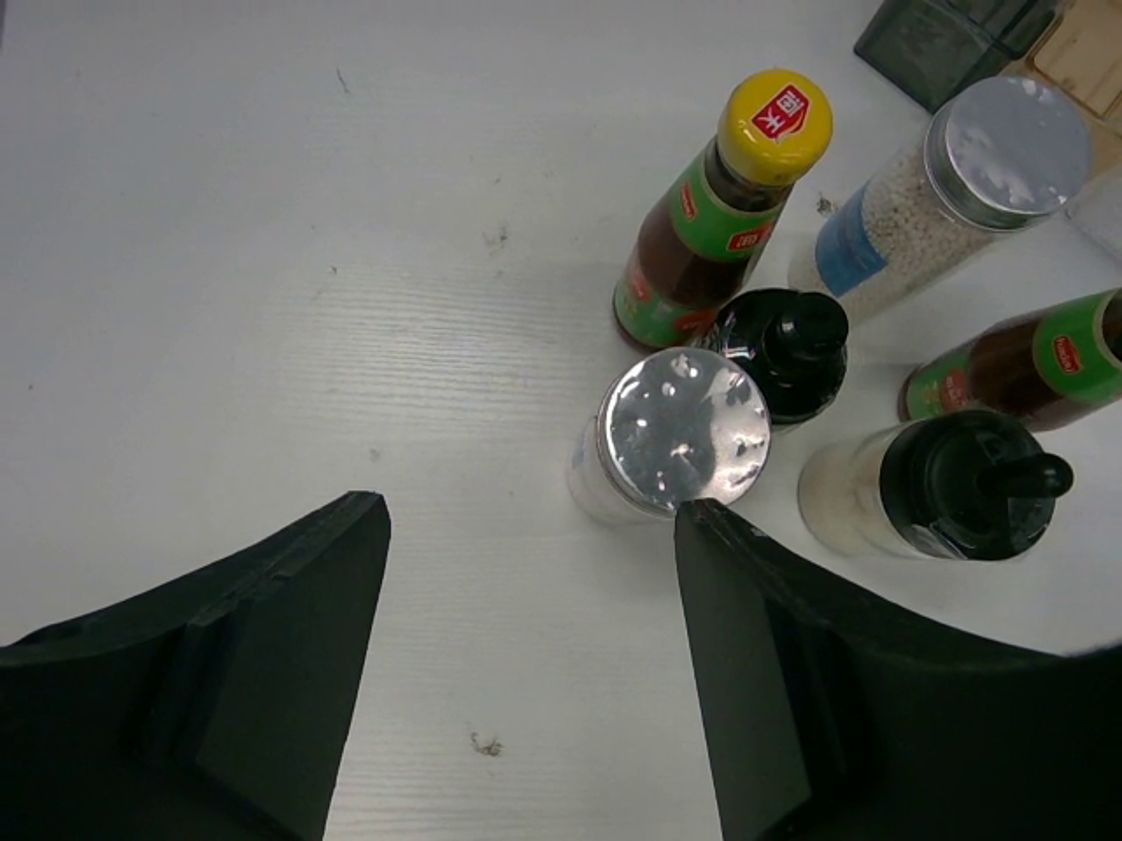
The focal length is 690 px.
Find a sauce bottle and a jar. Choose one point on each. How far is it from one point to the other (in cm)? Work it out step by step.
Sauce bottle: pixel (703, 237), depth ≈ 25.1 cm
Jar: pixel (1003, 156), depth ≈ 25.0 cm
Offset in the image plane ≈ 11.5 cm
Depth offset = 25.1 − 25.0 = 0.1 cm
Straight-line distance = √(offset in the image plane² + depth offset²) = √(11.5² + 0.1²) = 11.5 cm
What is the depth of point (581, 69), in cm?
40.8
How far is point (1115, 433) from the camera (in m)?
0.39
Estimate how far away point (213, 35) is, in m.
0.40
